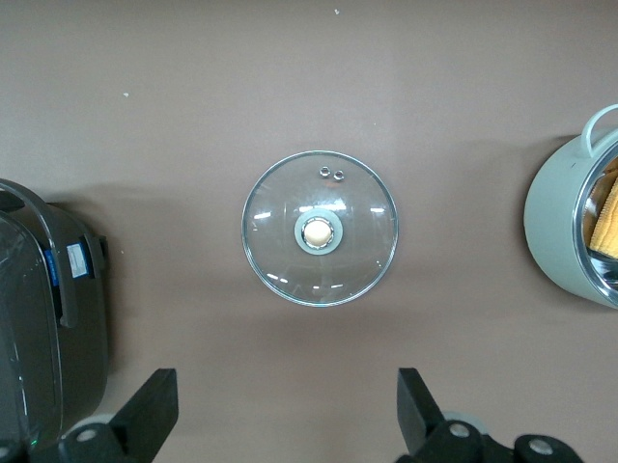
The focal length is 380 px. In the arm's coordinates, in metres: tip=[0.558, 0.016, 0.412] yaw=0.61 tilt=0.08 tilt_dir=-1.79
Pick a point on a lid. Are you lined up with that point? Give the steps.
Lid: pixel (320, 229)
Spot straight below the gripper: (319, 243)
Offset right in the image ~ 0.000 m
Offset up in the image ~ 0.022 m
Image right, in the arm's axes = (cos(yaw), sin(yaw)) = (cos(0.61), sin(0.61)) = (0.820, 0.573)
Image up, in the arm's axes = (-sin(yaw), cos(yaw)) = (-0.573, 0.820)
Move = offset right * image right + offset up * image up = 0.000 * (0.820, 0.573) + 0.022 * (-0.573, 0.820) = (-0.013, 0.018) m
New position = tip + move = (0.558, 0.016) + (-0.013, 0.018) = (0.545, 0.034) m
Length of the move = sqrt((-0.013)**2 + 0.018**2) = 0.022 m
Lined up (within 0.02 m)? 0.022 >= 0.02, so no
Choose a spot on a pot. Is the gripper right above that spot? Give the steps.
Pot: pixel (566, 227)
Spot straight below the gripper: (319, 243)
Offset right in the image ~ 0.301 m
Offset up in the image ~ 0.025 m
Image right, in the arm's axes = (cos(yaw), sin(yaw)) = (cos(0.61), sin(0.61)) = (0.820, 0.573)
Image up, in the arm's axes = (-sin(yaw), cos(yaw)) = (-0.573, 0.820)
Move = offset right * image right + offset up * image up = 0.301 * (0.820, 0.573) + 0.025 * (-0.573, 0.820) = (0.232, 0.193) m
New position = tip + move = (0.558, 0.016) + (0.232, 0.193) = (0.790, 0.209) m
Length of the move = sqrt(0.232**2 + 0.193**2) = 0.302 m
Lined up (within 0.02 m)? 0.302 >= 0.02, so no
